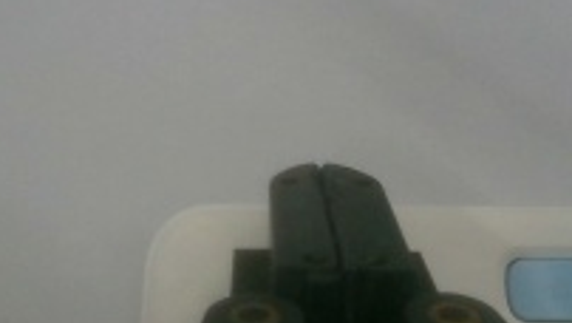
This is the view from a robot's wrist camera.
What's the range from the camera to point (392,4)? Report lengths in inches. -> 6.6in
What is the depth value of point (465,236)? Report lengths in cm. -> 11.4cm
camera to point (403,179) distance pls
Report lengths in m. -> 0.150m
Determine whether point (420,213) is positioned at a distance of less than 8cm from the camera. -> nope
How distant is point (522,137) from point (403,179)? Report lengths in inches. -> 1.3in
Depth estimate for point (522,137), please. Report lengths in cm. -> 15.4cm
